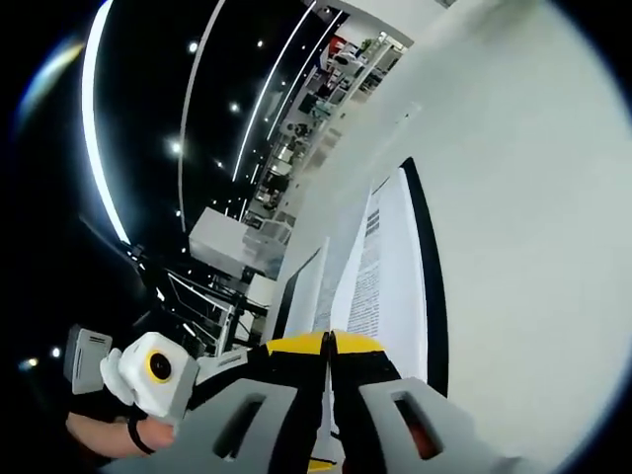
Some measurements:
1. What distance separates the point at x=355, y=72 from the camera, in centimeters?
318.2 cm
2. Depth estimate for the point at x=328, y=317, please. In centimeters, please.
25.4 cm
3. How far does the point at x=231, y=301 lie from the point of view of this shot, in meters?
0.662 m
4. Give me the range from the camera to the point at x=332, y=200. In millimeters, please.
531 mm
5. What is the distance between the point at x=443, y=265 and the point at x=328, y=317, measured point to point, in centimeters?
16.3 cm
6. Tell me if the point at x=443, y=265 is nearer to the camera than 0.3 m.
yes
